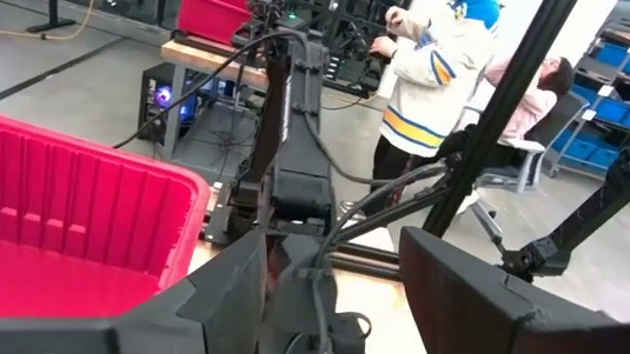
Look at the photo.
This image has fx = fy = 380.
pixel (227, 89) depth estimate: 2.84 meters
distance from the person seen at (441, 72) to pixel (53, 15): 3.95 meters
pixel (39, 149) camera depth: 0.50 meters
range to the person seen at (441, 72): 1.56 meters
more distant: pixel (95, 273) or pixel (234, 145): pixel (234, 145)
